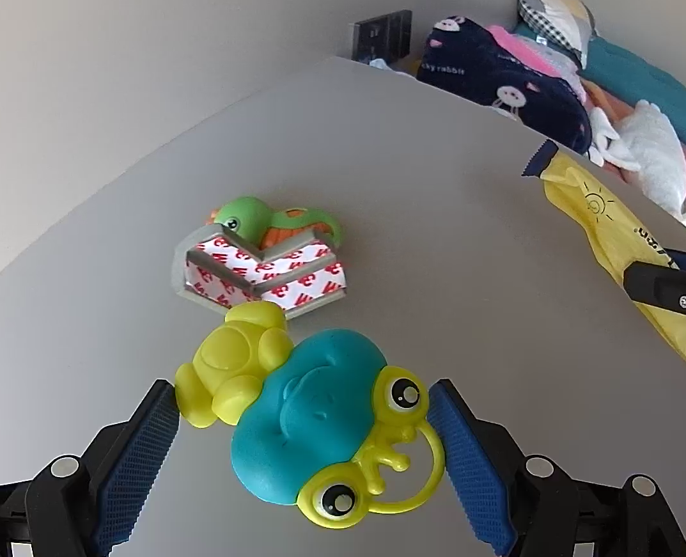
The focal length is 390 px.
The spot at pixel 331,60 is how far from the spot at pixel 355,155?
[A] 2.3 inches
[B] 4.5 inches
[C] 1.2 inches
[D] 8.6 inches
D
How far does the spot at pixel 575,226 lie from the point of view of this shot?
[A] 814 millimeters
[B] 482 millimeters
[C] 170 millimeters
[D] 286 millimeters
D
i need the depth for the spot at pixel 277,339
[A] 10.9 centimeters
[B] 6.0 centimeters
A
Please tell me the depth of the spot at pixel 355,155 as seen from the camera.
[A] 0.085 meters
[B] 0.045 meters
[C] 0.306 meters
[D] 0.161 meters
C
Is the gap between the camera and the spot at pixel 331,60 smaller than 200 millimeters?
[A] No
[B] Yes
A
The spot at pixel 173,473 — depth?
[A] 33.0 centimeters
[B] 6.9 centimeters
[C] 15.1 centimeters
C
